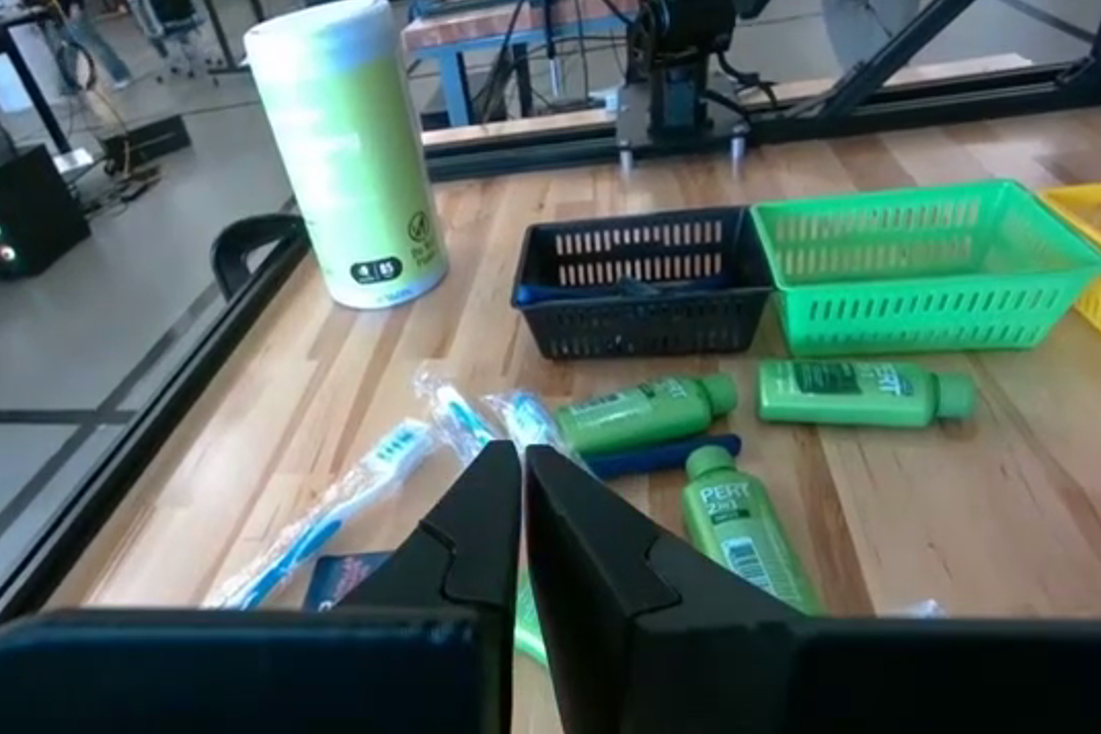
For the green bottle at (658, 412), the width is 1.3 inches.
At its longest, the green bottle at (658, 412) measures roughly 3.8 inches.
